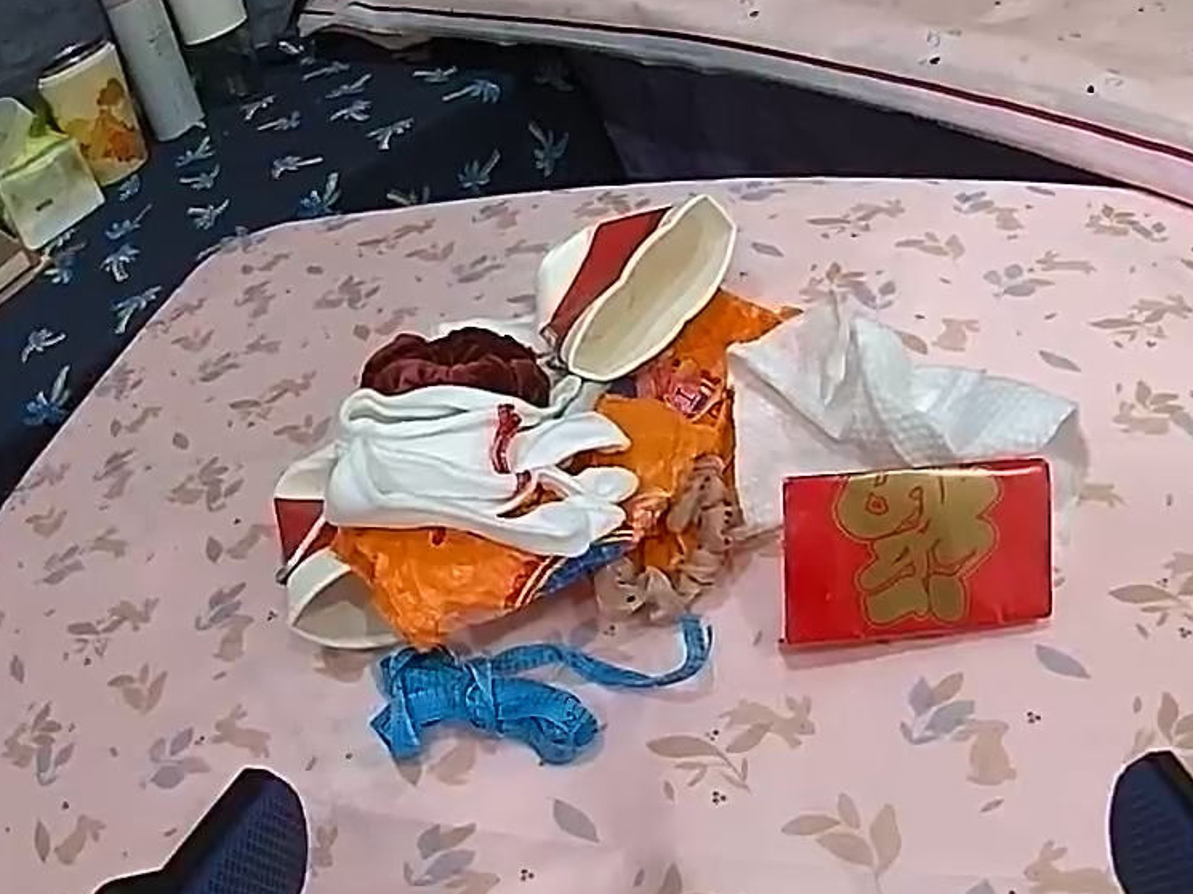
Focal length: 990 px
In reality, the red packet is 5 cm wide.
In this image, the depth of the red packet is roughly 31 cm.
